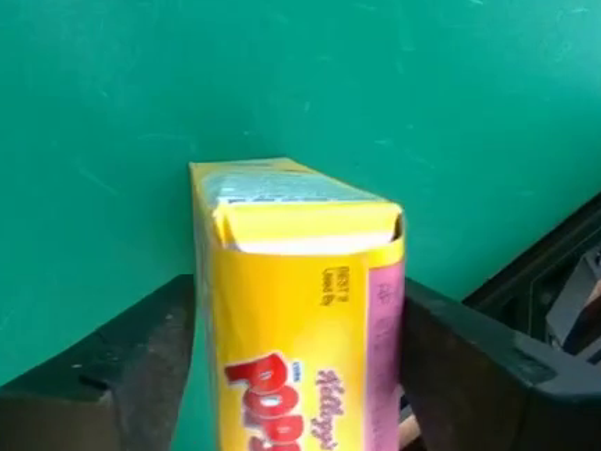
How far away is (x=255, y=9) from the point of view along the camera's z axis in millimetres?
192

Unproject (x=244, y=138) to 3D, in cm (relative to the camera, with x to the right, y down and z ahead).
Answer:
(-2.6, -3.9, 20.3)

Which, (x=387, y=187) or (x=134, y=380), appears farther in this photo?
(x=387, y=187)

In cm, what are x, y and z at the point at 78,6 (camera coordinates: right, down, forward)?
(-9.1, -9.0, 17.8)

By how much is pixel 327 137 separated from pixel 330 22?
0.049m

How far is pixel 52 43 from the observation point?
180 mm

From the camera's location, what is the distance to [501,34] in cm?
21.4

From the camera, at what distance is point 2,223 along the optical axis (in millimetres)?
192

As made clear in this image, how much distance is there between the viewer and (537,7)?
0.214 m

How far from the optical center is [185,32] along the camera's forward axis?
189 millimetres

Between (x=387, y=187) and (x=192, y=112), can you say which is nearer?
(x=192, y=112)

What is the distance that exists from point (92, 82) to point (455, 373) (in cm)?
17.8

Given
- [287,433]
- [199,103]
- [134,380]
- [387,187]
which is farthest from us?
[387,187]

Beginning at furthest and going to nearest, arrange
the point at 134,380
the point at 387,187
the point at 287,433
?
the point at 387,187, the point at 287,433, the point at 134,380

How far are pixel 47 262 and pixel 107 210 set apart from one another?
3.7 centimetres

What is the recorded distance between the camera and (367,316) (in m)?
0.098

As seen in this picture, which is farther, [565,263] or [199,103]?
[565,263]

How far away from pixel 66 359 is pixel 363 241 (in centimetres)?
5.8

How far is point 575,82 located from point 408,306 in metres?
0.188

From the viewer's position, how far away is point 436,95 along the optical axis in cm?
21.5

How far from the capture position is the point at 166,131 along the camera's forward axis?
0.644 ft

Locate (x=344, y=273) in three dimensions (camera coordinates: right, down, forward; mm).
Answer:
(9, 10, 94)

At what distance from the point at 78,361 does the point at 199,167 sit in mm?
134
